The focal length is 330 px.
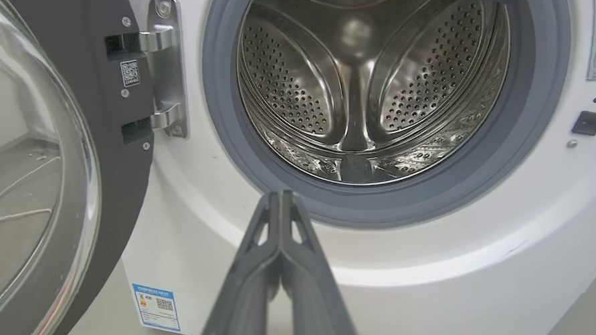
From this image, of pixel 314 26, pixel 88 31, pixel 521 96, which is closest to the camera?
pixel 88 31

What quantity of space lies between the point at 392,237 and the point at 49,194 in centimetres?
36.5

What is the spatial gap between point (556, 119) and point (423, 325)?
0.313m

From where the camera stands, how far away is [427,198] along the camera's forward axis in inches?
15.29

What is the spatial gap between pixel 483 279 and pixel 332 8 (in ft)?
1.729

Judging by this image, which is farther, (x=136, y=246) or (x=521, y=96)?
(x=136, y=246)

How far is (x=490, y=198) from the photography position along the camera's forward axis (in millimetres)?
376

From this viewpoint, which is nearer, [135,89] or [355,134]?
[135,89]

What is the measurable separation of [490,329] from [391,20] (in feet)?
1.816

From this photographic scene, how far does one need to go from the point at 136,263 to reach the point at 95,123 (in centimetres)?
28.4

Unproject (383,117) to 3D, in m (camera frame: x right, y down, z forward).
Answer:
(0.188, -0.111, 0.747)

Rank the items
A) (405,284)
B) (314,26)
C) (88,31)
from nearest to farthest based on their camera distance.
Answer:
(88,31) < (405,284) < (314,26)

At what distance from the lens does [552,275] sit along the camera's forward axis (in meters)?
0.392

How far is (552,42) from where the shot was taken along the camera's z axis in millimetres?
290

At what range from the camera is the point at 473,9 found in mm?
638

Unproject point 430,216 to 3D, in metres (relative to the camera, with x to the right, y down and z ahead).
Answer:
(0.154, 0.058, 0.390)

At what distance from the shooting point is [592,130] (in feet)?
1.056

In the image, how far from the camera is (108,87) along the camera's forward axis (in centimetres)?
27.2

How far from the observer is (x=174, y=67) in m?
0.341

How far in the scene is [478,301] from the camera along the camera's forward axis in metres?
0.426

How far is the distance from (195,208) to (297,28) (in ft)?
1.419

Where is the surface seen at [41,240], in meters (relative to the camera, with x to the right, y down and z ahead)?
(-0.211, 0.060, 0.259)

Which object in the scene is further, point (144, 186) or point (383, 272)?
point (383, 272)
